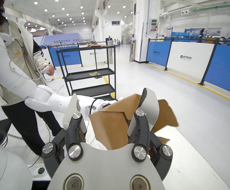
### Range to point <162, 22>? Reply in plain English.
Point <162, 22> appears at a camera distance of 4.9 metres.

### how far past point <7, 86> is point <117, 53>, depth-wise
Reply in plain English.
The distance from the camera to point <117, 53> minus the distance to point <7, 86> comes out to 4.6 metres.

### Depth ordering question: point <48, 2> in front of the black shelf rack at pixel <89, 73> relative to the camera? (Y/N)
N.

